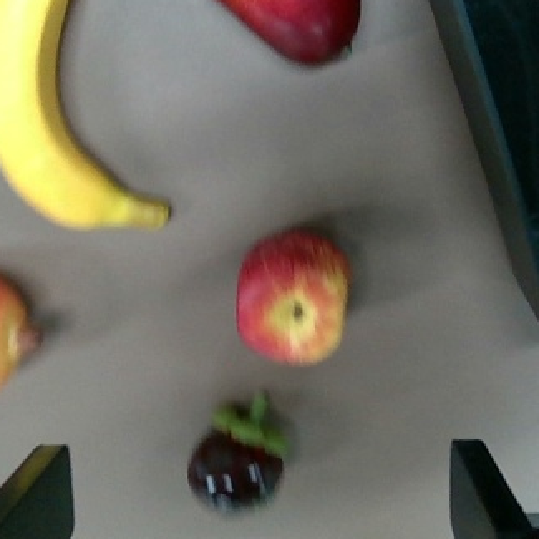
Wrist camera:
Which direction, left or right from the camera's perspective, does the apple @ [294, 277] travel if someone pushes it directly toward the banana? left
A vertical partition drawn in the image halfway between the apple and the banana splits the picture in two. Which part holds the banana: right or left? left
